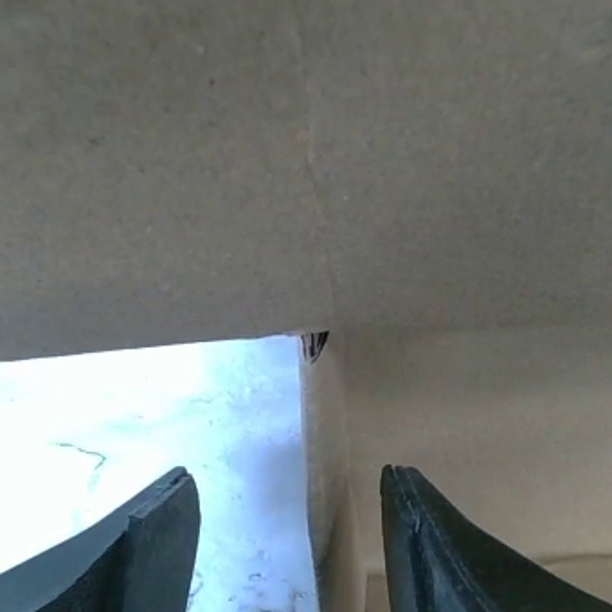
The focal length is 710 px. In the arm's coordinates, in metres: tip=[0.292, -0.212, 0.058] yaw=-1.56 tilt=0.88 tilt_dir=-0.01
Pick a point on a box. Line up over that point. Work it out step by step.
Box: pixel (571, 191)
Spot straight below the gripper: (291, 462)
Error right in the picture ≈ 0.029 m
Error up in the picture ≈ 0.038 m
Picture right, in the arm's axes = (cos(yaw), sin(yaw)) = (cos(-1.56), sin(-1.56)) = (0.011, -1.000)
Picture up, in the arm's axes = (-sin(yaw), cos(yaw)) = (1.000, 0.011)
Move = error right × picture right + error up × picture up = 0.029 × (0.011, -1.000) + 0.038 × (1.000, 0.011) = (0.038, -0.029) m
Target = tip + move = (0.292, -0.212) + (0.038, -0.029) = (0.330, -0.241) m
Distance to move = √(0.038² + (-0.029)²) = 0.048 m
Lined up to begin with (within 0.02 m)? 0.048 ≥ 0.02, so no
